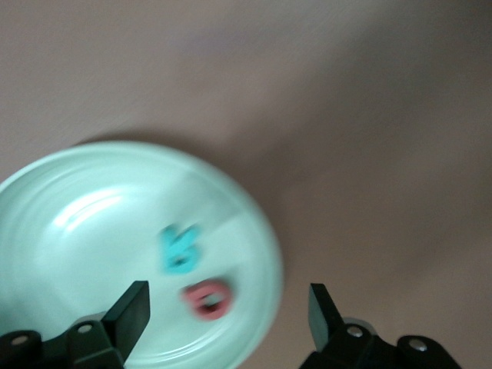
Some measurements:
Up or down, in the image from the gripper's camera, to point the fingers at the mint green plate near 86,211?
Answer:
It has to go up to point at the mint green plate near 86,211.
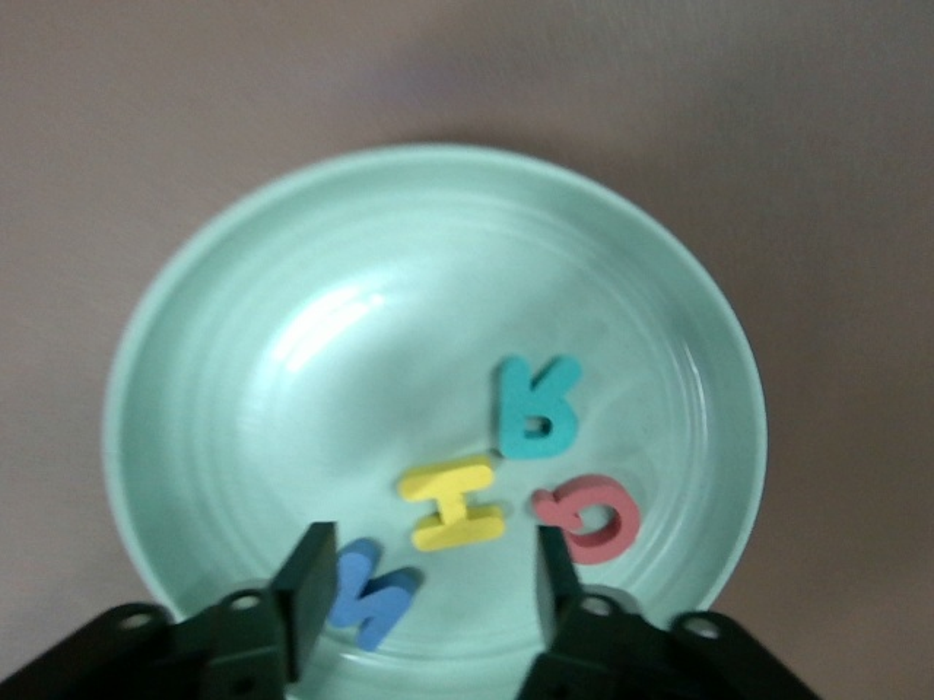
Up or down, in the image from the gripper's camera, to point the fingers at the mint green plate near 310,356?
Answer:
It has to go up to point at the mint green plate near 310,356.
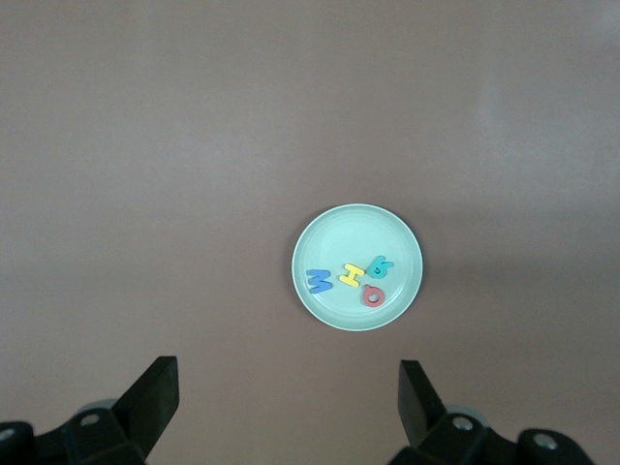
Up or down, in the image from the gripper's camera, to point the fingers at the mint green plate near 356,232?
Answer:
It has to go up to point at the mint green plate near 356,232.
